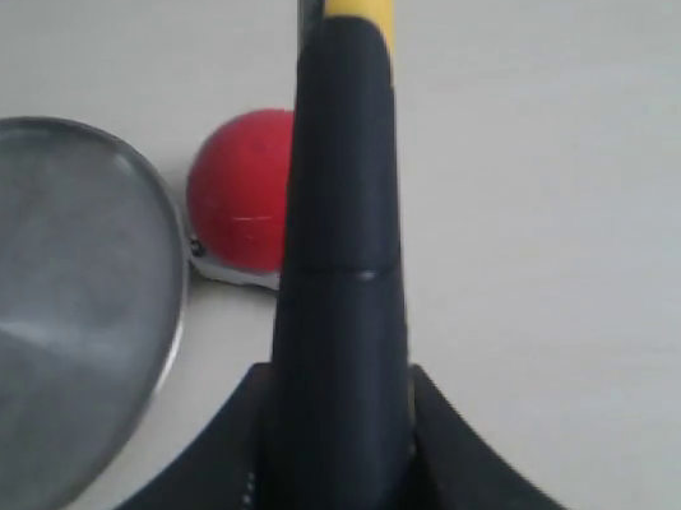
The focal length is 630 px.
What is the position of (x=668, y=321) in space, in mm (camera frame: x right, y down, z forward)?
(162, 33, 317)

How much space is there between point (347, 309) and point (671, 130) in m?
0.356

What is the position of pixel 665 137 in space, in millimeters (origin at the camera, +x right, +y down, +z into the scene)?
(188, -69, 368)

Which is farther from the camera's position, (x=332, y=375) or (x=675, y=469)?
(x=675, y=469)

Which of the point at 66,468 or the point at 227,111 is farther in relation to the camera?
the point at 227,111

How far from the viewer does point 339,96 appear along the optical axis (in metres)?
0.093

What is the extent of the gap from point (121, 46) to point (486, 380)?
359 millimetres

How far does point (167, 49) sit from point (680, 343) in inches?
15.10

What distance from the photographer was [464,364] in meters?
0.320

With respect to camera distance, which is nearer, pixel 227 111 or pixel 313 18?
pixel 313 18

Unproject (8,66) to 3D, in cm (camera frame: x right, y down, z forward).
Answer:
(-25.4, -14.4, 47.8)

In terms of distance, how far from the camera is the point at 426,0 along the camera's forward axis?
44.8 cm

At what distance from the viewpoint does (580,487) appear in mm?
287

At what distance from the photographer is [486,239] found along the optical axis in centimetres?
35.2

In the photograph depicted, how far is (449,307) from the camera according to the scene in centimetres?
33.5

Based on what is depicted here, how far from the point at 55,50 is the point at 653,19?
1.404 feet

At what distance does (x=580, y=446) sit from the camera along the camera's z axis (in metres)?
0.295

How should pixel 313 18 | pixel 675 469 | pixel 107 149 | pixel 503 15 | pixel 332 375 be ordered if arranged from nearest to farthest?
pixel 332 375 → pixel 313 18 → pixel 675 469 → pixel 107 149 → pixel 503 15

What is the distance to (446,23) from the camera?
1.425 ft

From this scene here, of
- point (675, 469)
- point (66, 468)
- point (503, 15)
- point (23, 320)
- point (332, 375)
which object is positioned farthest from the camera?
point (503, 15)

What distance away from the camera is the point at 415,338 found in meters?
0.330

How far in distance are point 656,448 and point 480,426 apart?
77 mm

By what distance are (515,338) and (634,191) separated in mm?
112
